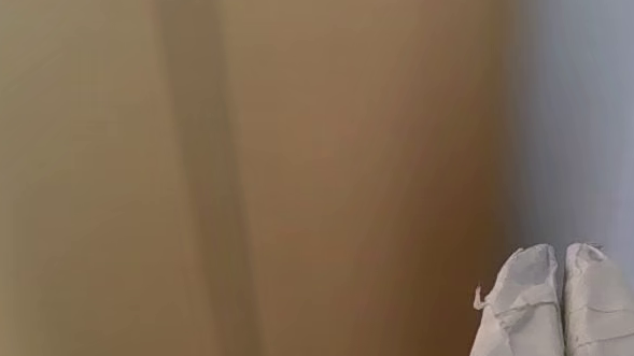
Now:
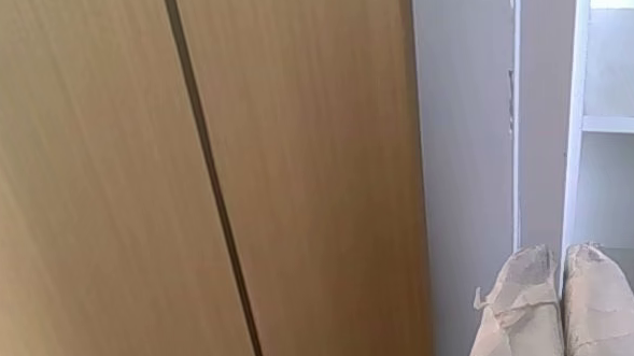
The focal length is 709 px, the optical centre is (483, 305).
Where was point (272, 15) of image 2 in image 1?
[319, 120]
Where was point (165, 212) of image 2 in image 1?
[164, 323]
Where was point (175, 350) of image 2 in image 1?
out of view
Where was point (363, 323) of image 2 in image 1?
out of view
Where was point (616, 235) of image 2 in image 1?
out of view
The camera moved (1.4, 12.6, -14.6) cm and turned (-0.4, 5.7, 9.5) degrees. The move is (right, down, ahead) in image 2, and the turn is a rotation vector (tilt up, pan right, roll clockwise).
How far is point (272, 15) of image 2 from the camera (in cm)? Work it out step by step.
In image 1: (319, 120)
Lens distortion: small
Without the rotation = (319, 120) rotated by (0.4, -5.7, -9.5) degrees = (213, 145)
Disparity in y = 145 - 15 = 130 px
Pixels from centre = 145 - 305 = -160 px
Depth = (focal length · move down - pixels from centre · move ahead) / disparity = (709 · 12.6 - (-160) · (-14.6)) / 130 = (8933.4 - 2336) / 130 = 6597.4 / 130 = 50.7 cm
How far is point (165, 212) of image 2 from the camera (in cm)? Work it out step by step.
In image 1: (164, 323)
Lens distortion: small
Without the rotation = (164, 323) rotated by (0.4, -5.7, -9.5) degrees = (83, 380)
Disparity in y = 380 - 212 = 168 px
Pixels from centre = 380 - 305 = 75 px
Depth = (focal length · move down - pixels from centre · move ahead) / disparity = (709 · 12.6 - 75 · (-14.6)) / 168 = (8933.4 - (-1095)) / 168 = 10028.4 / 168 = 59.7 cm
